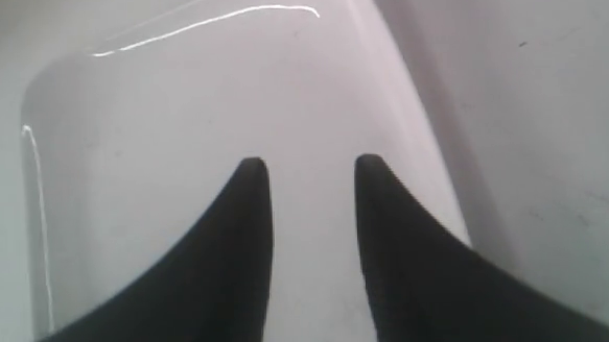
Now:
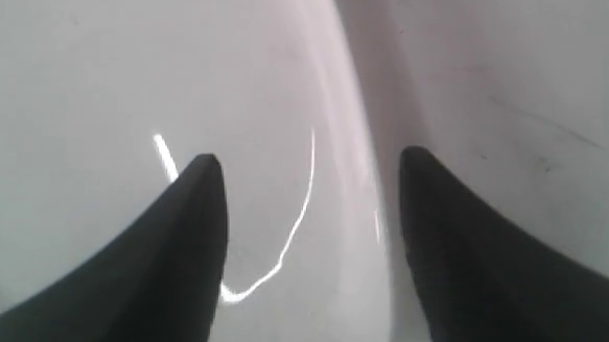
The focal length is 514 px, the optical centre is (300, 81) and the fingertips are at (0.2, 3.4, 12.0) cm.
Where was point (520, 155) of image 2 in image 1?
[564, 215]
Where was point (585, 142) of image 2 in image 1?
out of view
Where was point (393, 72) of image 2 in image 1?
[463, 158]
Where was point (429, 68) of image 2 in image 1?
[490, 154]
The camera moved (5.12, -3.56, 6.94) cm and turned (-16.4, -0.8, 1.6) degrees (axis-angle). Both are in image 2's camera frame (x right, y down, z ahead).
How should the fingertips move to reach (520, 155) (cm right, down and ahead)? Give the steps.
In image 1: (564, 215)
Lens distortion: small
With the camera's turn undone = (564, 215) rotated by (16.4, 0.8, -1.6) degrees = (567, 58)
Parallax in y = 58 - 155 = -97 px
Pixels from centre = 58 - 81 = -23 px
Depth = (focal length · move down - pixels from centre · move ahead) / parallax = (514 · (-3.56) - (-23) · 6.94) / (-97) = (-1829.84 - (-159.62)) / (-97) = -1670.22 / (-97) = 17.2 cm
Right of the camera = (x - centre x) · depth / focal length = (520 - 300) · 17.2 / 514 = 7.4 cm
Down from the camera = (y - centre y) · depth / focal length = (155 - 81) · 17.2 / 514 = 2.5 cm
Offset = (right, down, depth) - fingertips = (7.4, 2.5, 17.2) - (0.2, 3.4, 12.0) = (7.2, -0.9, 5.2) cm
Would the fingertips close on that exact spot? no
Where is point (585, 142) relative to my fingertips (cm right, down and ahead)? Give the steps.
In image 1: out of view, so can't triangulate
Depth by eye ≈ 16.5 cm
Right of the camera = (x - centre x) · depth / focal length = (585 - 300) · 16.5 / 514 = 9.1 cm
Down from the camera = (y - centre y) · depth / focal length = (142 - 81) · 16.5 / 514 = 2.0 cm
Offset = (right, down, depth) - fingertips = (9.1, 2.0, 16.5) - (0.2, 3.4, 12.0) = (8.9, -1.4, 4.5) cm
Would the fingertips close on that exact spot? no
